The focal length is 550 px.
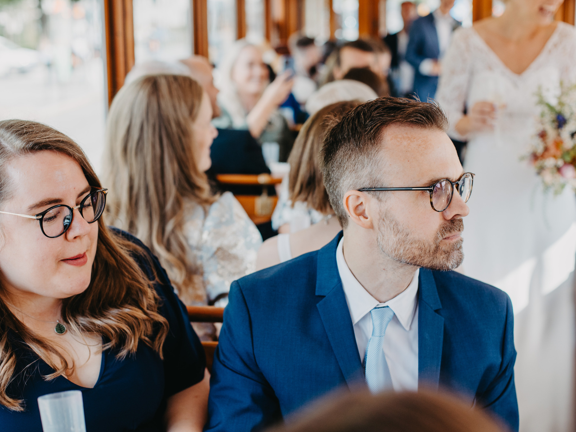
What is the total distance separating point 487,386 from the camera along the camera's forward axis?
1.31m

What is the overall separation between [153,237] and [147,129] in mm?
419

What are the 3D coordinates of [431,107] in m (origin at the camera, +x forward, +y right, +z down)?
(1.33, 0.35, -0.26)

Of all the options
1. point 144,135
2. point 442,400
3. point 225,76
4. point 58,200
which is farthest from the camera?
point 225,76

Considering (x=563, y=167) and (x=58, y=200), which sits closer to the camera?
(x=58, y=200)

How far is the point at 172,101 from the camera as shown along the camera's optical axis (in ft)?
7.07

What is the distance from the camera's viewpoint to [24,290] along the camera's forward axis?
4.32 ft

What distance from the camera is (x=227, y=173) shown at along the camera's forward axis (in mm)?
3806

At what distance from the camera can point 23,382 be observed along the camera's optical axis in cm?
122

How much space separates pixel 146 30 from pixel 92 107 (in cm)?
110

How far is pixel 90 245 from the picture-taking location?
4.49 ft

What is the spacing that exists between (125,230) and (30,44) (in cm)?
135

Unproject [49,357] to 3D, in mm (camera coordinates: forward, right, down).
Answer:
(1273, -542, 322)

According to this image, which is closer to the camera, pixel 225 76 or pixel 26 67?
pixel 26 67

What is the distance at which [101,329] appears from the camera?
1.38 m

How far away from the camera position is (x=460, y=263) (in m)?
1.29

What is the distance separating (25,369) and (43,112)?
2.09 meters

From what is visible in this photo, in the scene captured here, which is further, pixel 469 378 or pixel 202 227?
pixel 202 227

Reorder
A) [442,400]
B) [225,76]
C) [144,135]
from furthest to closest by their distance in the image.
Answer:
[225,76] > [144,135] > [442,400]

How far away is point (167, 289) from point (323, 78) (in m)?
4.06

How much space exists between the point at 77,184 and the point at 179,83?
3.24ft

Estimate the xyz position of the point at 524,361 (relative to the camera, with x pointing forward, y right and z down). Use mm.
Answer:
(2696, 1162, 713)

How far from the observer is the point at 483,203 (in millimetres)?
2902
